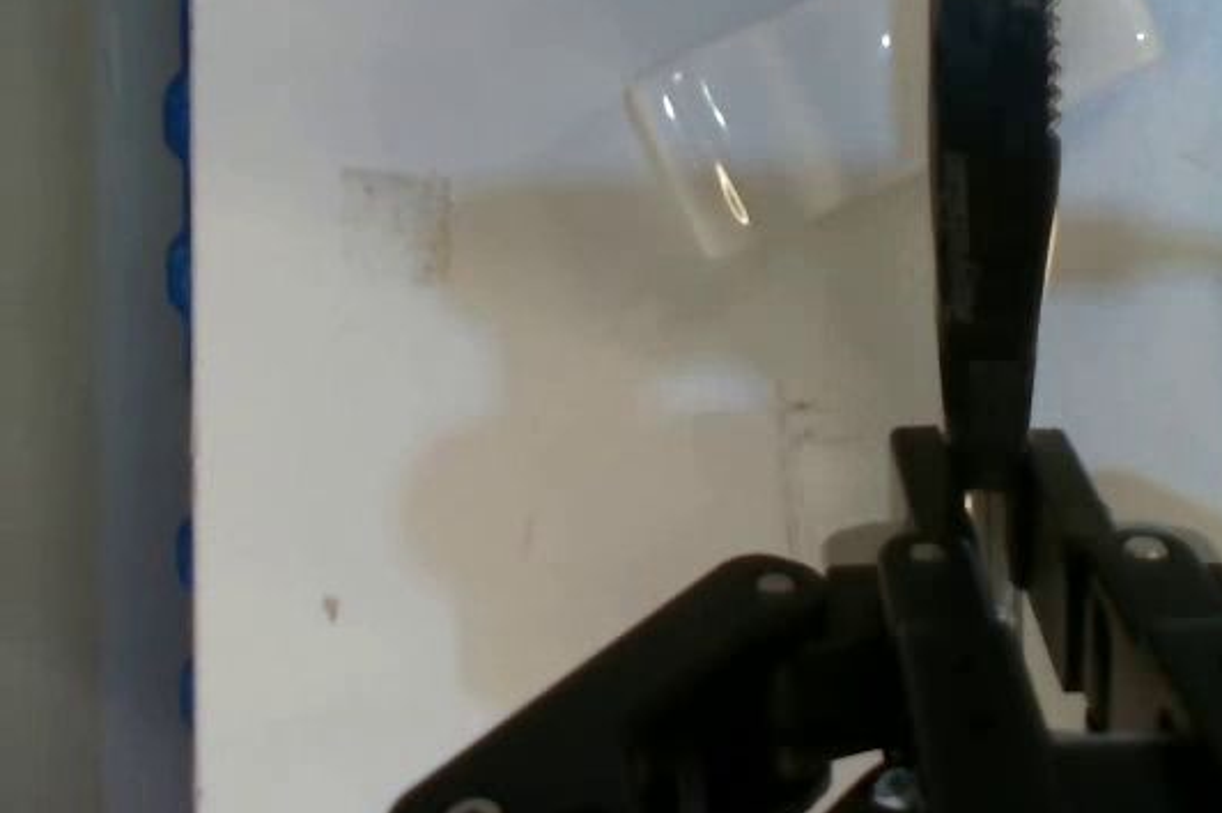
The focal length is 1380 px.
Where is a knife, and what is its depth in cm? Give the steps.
Pixel: (993, 5)
Opposite edges: (931, 104), (1055, 104)
Apparent size = 1055 − 931 = 124 px
True size ≈ 1.3 cm
Depth = focal length × true size / apparent size = 1380 × 1.3 / 124 = 14.5 cm
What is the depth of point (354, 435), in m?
0.240
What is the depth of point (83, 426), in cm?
55.6
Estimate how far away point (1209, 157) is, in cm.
20.9
